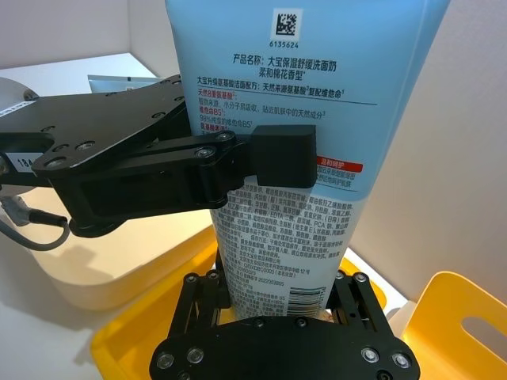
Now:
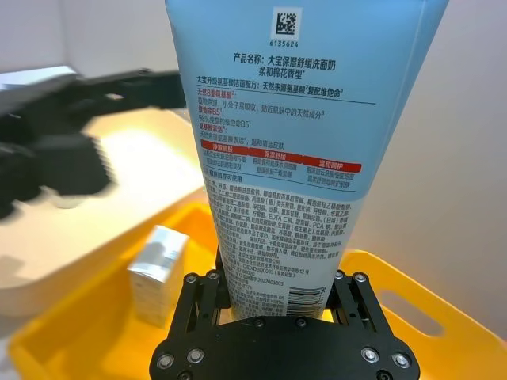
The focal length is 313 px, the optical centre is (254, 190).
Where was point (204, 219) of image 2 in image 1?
hidden
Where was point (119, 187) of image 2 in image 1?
hidden
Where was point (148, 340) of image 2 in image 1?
hidden
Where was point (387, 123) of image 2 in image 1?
on the gripper
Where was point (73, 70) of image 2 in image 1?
[135, 58]
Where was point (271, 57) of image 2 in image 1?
moved
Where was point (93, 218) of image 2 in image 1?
hidden
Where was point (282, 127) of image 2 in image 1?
moved
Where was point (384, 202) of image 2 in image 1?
[481, 219]
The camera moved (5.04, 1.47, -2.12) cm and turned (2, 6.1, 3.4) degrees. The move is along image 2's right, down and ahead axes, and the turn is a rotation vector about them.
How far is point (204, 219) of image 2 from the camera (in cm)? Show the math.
Same point in image 1: hidden, so can't triangulate
Estimated depth ≈ 41.0 cm
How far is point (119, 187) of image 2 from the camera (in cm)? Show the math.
Same point in image 1: hidden, so can't triangulate
Estimated depth ≈ 49.1 cm
